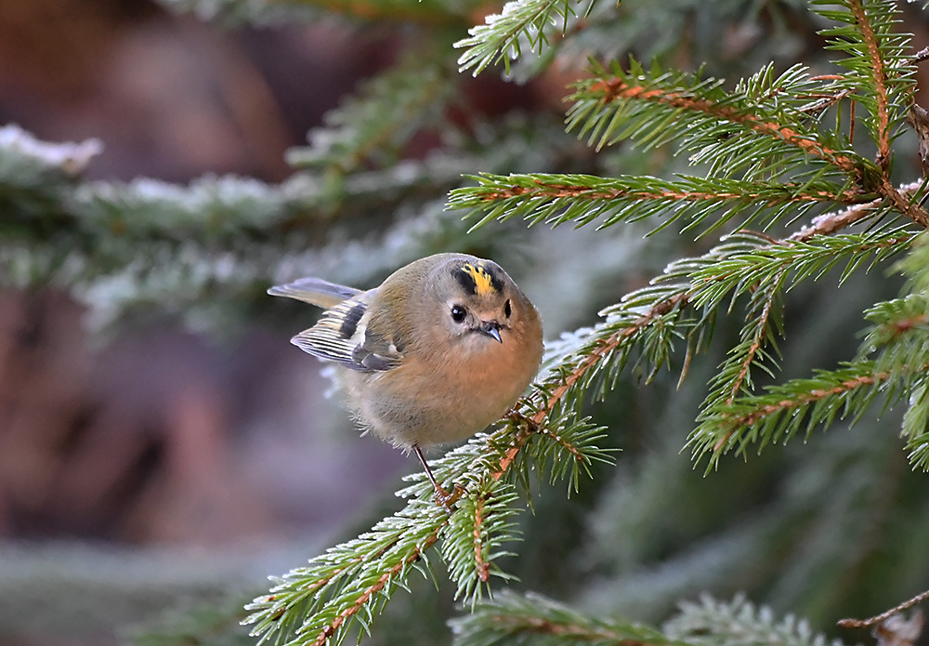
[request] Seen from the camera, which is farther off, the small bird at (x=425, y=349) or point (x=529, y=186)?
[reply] The small bird at (x=425, y=349)
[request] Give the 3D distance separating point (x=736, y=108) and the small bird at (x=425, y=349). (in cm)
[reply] About 13.5 cm
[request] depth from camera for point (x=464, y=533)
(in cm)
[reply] About 26.8 cm
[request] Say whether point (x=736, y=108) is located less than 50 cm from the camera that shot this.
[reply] Yes
